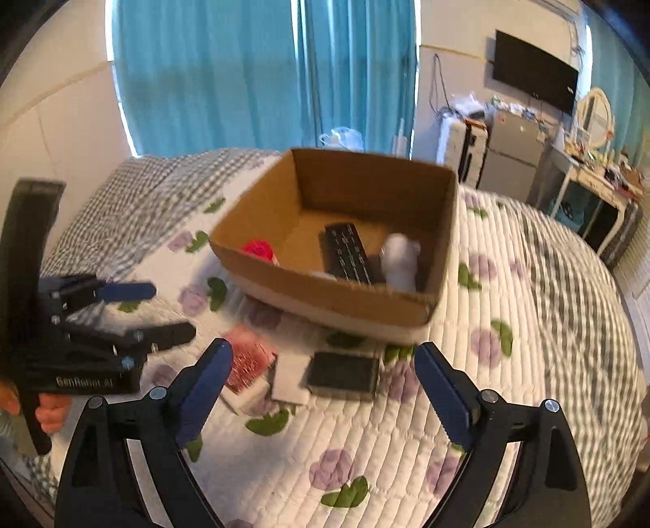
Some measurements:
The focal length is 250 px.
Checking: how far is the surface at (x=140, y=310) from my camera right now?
258 millimetres

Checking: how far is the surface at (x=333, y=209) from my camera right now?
376 millimetres

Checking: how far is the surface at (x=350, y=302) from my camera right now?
196 millimetres

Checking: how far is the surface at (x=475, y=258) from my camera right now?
304 millimetres

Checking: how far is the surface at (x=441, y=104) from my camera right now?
1405 millimetres

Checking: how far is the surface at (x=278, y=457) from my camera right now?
193 millimetres

